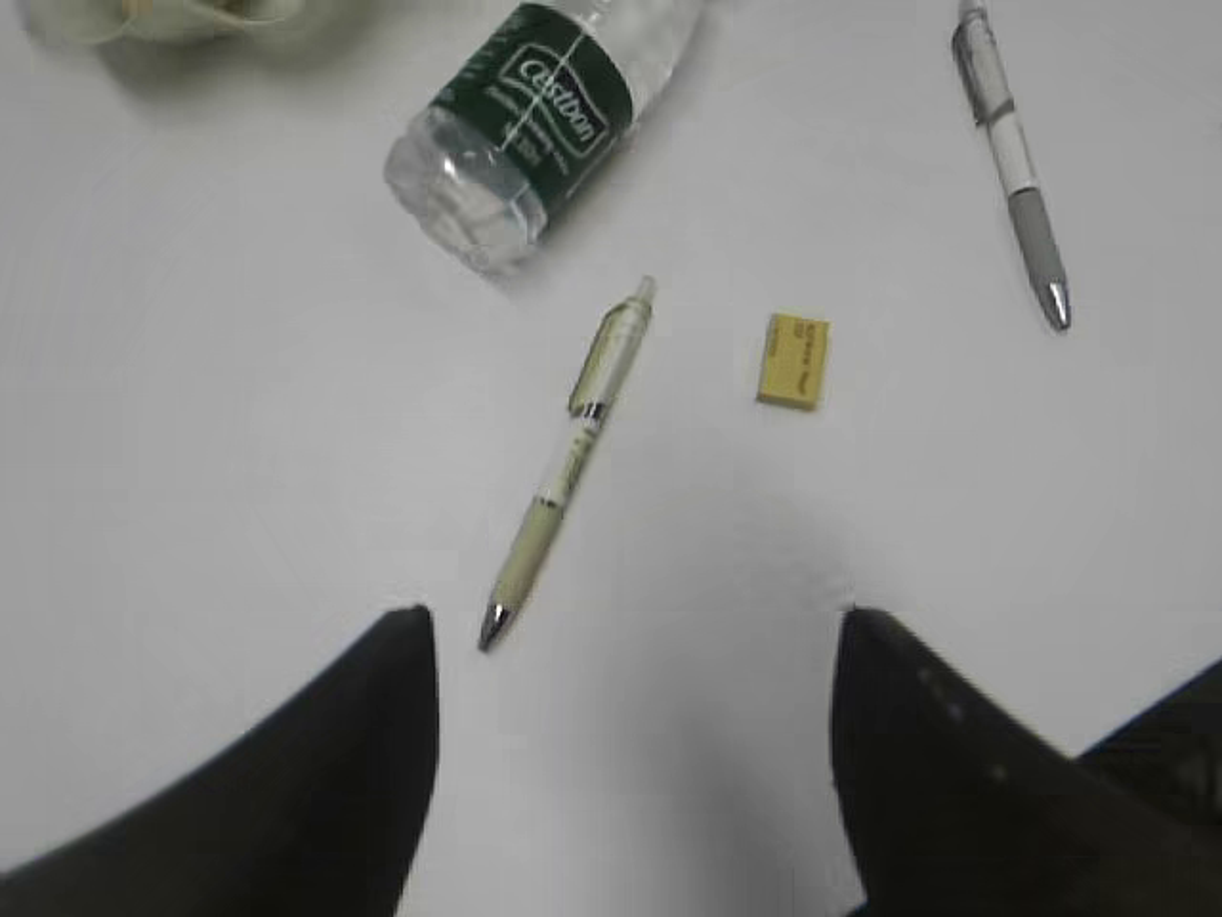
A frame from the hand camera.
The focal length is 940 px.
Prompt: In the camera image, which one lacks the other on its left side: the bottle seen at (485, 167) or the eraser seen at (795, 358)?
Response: the bottle

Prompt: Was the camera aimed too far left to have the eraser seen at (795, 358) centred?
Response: yes

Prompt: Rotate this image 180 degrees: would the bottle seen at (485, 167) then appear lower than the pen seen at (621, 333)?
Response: yes

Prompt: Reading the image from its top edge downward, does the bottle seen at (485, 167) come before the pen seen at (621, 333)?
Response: yes

